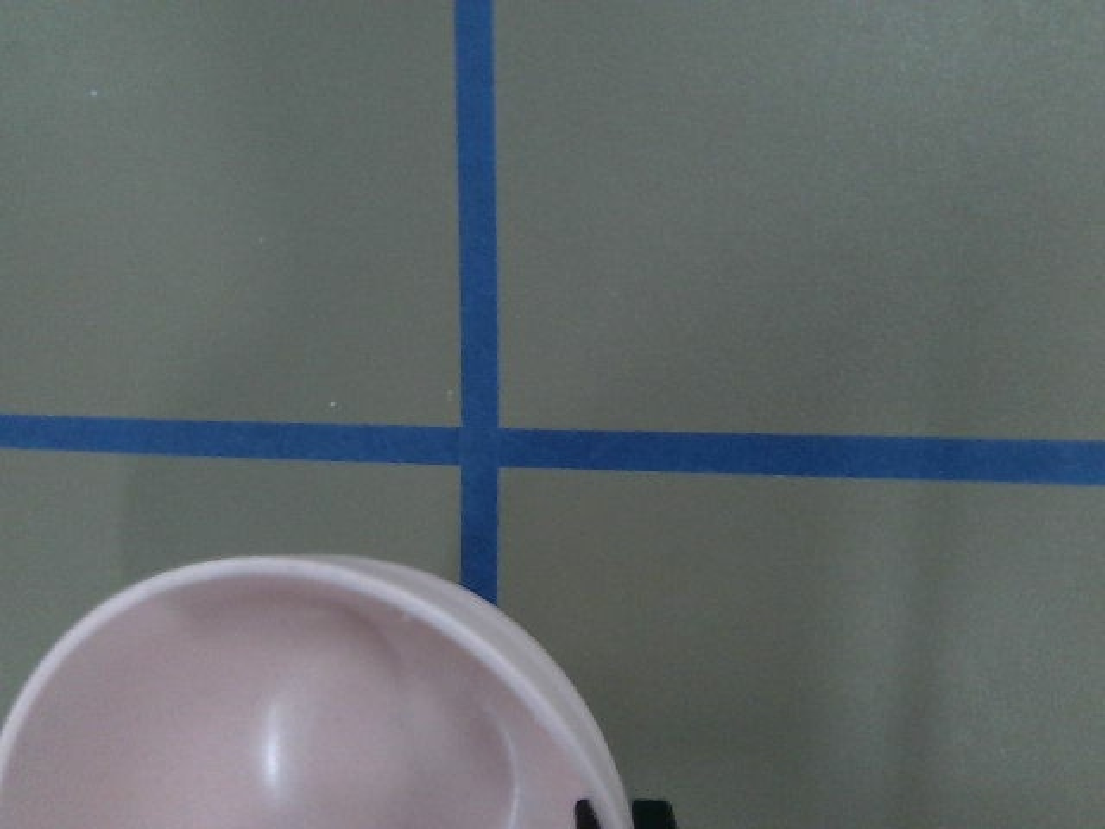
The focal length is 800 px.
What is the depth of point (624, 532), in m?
0.199
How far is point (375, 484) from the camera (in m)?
0.210
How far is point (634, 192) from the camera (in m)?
0.195
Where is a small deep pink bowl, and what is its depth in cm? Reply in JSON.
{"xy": [320, 691], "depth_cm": 19.0}
